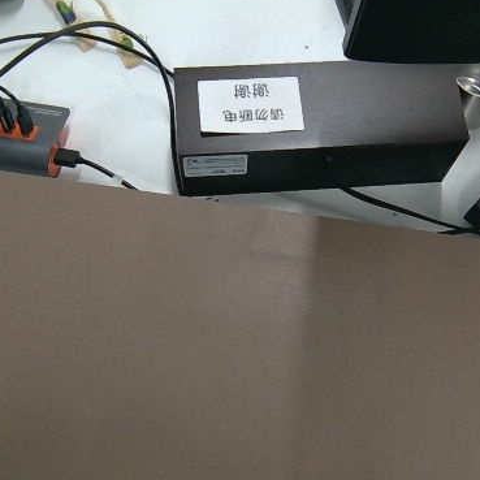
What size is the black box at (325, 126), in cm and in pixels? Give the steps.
Physical span ≈ 22.3 cm
Edges: (177, 132), (463, 121)
Span in pixels = sqrt((463 - 177)^2 + (132 - 121)^2) = 286 px
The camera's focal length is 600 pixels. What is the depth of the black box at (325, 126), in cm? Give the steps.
Distance from the camera = focal length * physical span / span in pixels = 600 * 22.3 / 286 = 46.8 cm
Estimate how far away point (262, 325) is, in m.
0.378
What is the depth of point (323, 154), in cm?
46.9
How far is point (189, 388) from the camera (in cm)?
36.5
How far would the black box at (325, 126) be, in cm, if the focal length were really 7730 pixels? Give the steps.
Distance from the camera = focal length * physical span / span in pixels = 7730 * 22.3 / 286 = 602.7 cm
